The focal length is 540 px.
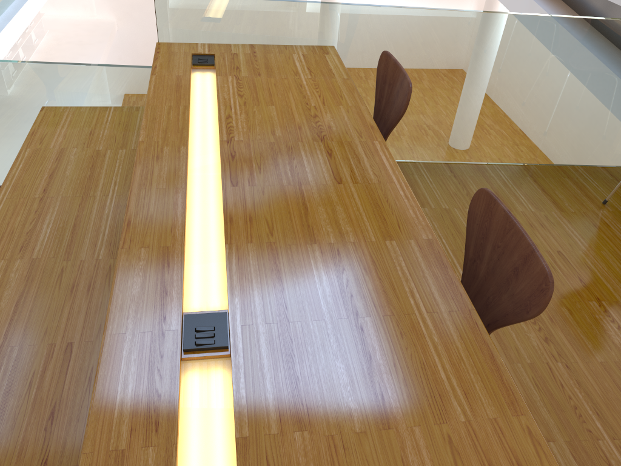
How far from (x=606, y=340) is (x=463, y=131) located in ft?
4.06

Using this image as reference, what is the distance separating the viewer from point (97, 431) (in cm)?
87

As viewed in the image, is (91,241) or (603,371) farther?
(603,371)

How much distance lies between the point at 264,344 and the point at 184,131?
0.88 meters

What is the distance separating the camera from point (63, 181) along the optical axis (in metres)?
1.94

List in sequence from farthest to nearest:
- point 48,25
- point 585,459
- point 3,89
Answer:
point 48,25, point 3,89, point 585,459

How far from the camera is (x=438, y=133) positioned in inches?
107

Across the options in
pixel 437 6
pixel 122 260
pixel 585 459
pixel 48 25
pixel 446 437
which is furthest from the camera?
pixel 437 6

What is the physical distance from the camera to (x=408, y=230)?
135cm

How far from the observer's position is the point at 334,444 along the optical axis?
2.88 feet

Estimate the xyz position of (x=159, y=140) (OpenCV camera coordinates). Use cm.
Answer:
(-45, -28, 161)

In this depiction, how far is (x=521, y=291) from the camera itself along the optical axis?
1207 millimetres

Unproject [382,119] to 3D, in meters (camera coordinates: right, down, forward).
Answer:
(0.28, -0.44, 2.10)

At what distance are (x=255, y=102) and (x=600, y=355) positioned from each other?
1.49 m

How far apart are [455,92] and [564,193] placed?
0.75 meters

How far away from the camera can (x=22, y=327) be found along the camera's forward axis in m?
1.41

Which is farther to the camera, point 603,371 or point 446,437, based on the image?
point 603,371

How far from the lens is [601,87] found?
2.64 m

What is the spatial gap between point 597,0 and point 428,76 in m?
2.66

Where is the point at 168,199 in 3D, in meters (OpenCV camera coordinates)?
(-0.36, -0.09, 1.38)

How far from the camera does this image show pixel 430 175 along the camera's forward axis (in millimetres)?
2733

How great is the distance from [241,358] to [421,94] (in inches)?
76.4

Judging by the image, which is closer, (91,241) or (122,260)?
(122,260)
